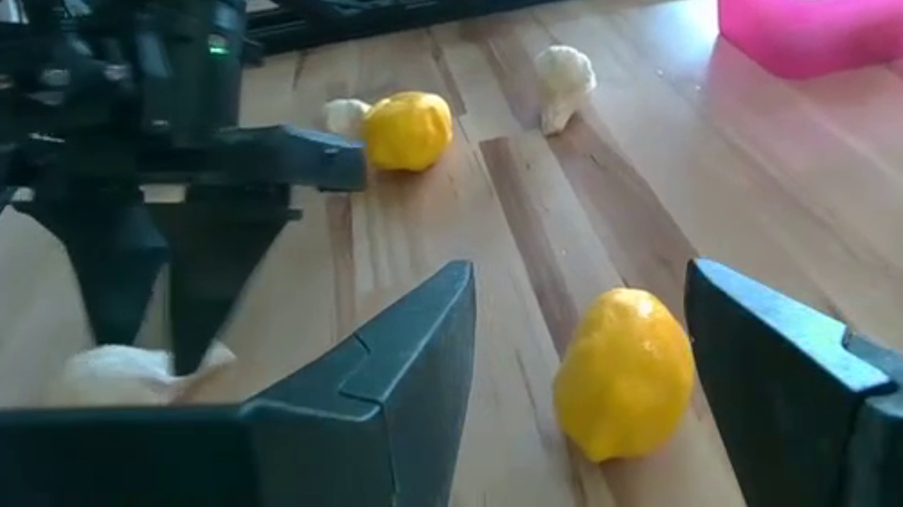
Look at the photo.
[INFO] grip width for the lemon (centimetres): 5
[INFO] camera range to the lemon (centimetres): 21
